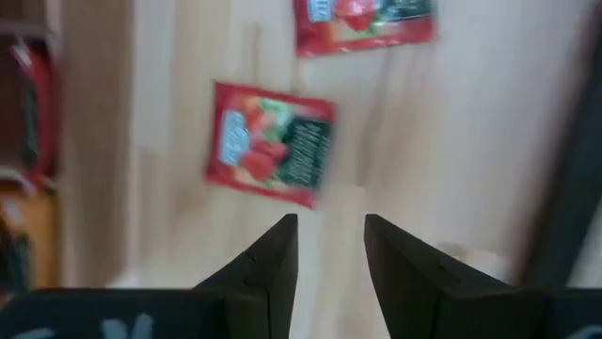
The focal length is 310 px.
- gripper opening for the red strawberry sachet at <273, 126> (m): 0.07
